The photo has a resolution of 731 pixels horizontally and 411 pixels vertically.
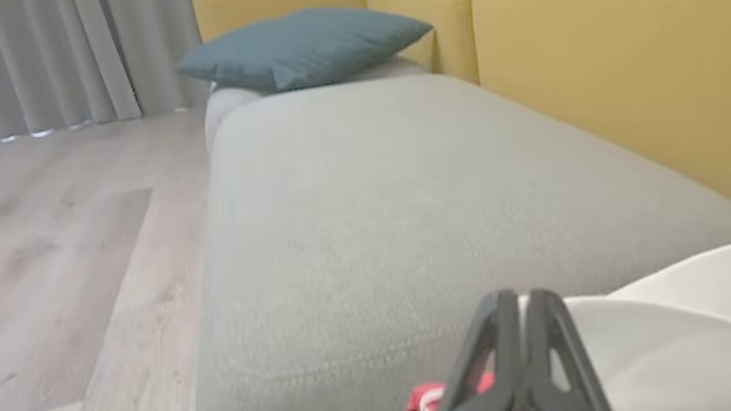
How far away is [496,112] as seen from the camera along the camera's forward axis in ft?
3.463

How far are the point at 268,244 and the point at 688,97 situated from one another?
0.521 meters

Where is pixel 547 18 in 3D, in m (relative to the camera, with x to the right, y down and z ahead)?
(0.317, -0.329, 1.103)

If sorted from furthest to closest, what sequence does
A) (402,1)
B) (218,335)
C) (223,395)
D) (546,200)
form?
1. (402,1)
2. (546,200)
3. (218,335)
4. (223,395)

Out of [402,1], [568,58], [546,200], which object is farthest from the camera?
[402,1]

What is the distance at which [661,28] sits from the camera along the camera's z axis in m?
0.771

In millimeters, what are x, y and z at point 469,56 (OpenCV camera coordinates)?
(254, -363, 1571)

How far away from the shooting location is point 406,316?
1.674 feet

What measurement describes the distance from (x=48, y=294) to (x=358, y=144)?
97.3 centimetres

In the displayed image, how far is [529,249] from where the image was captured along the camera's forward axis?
0.556m

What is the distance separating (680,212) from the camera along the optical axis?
58.7 centimetres

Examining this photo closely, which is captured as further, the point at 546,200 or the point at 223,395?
the point at 546,200

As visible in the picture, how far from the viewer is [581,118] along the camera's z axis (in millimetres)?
1022

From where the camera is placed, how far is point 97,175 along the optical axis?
251.3cm

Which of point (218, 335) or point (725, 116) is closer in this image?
point (218, 335)

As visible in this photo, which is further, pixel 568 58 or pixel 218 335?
pixel 568 58

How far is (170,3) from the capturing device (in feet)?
11.256

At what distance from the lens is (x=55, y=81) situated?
340.8 centimetres

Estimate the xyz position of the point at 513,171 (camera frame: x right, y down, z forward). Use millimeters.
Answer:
(167, -40, 715)

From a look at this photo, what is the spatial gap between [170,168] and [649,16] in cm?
198.3

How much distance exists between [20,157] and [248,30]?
172.2cm

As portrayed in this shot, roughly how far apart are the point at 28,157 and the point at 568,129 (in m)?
2.663

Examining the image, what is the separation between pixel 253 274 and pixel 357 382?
180mm
